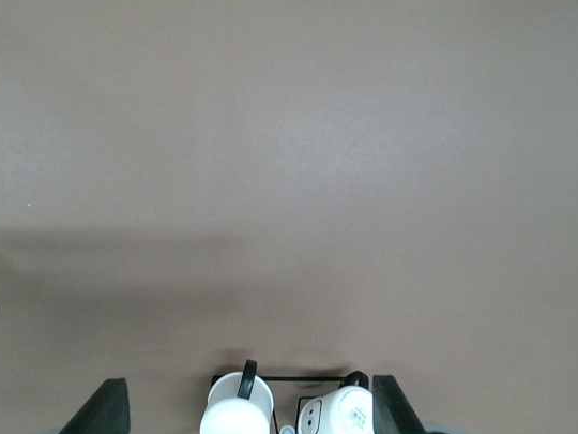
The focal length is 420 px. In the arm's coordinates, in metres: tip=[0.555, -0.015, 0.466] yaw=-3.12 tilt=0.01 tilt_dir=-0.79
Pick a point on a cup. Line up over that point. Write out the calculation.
Cup: pixel (237, 418)
Where the gripper would land: (271, 239)
Error right in the image ≈ -0.041 m
Error up in the image ≈ -0.202 m
Image right, in the arm's axes = (cos(yaw), sin(yaw)) = (cos(-3.12), sin(-3.12)) = (-1.000, -0.022)
Image up, in the arm's axes = (-sin(yaw), cos(yaw)) = (0.022, -1.000)
Move = error right · image right + error up · image up = -0.041 · (-1.000, -0.022) + (-0.202) · (0.022, -1.000) = (0.037, 0.203) m
Target = tip + move = (0.555, -0.015) + (0.037, 0.203) = (0.592, 0.188) m
Length of the move = √(0.037² + 0.203²) = 0.206 m
Lined up before the move (within 0.02 m)? 0.206 ≥ 0.02, so no
